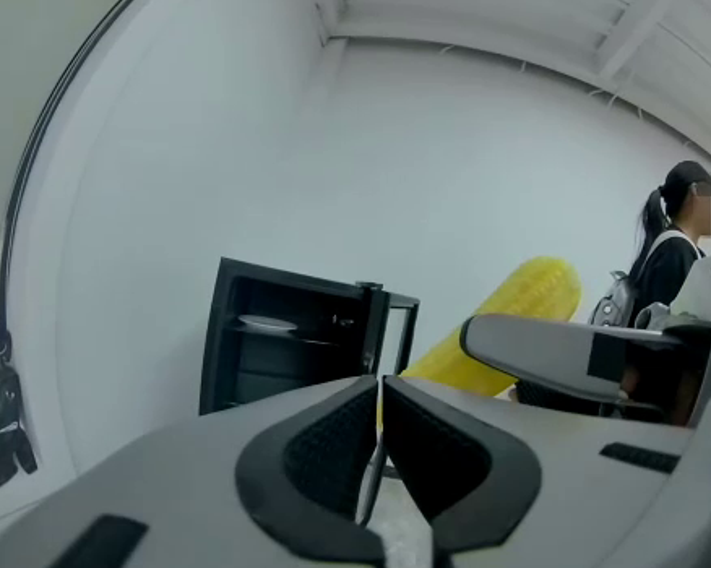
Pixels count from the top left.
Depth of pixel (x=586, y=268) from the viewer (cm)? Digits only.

103.5

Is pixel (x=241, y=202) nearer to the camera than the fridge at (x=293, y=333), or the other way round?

fridge at (x=293, y=333)

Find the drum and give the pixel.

no drum in view

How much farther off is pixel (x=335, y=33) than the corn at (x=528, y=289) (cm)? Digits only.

111.8

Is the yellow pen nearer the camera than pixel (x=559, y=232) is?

not in the image

